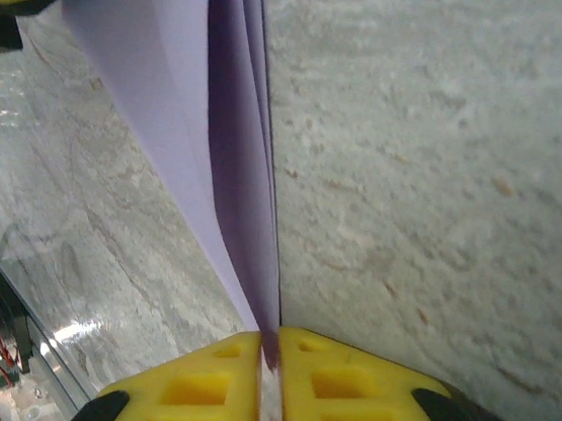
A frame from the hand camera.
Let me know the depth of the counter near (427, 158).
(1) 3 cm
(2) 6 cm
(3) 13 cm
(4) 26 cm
(2) 6 cm
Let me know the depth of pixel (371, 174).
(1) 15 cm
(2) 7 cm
(2) 7 cm
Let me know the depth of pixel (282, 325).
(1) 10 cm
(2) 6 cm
(1) 10 cm
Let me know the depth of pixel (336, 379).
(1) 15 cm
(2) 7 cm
(2) 7 cm
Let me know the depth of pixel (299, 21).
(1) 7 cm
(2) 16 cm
(1) 7 cm
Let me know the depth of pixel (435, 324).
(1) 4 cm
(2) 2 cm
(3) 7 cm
(3) 7 cm
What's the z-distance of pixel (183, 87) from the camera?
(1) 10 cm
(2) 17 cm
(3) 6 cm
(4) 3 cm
(1) 10 cm
